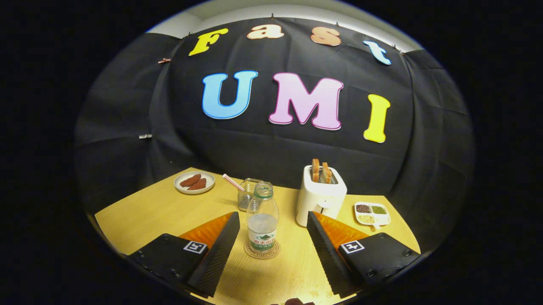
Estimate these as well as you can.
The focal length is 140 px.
how far the coaster at (262,256) from the striped straw at (233,183)
Use mm. Digits only. 254
Which is closer: pixel (342,246), the toaster at (320,197)? pixel (342,246)
The striped straw at (233,183) vs the coaster at (262,256): is the first one nearer the camera? no
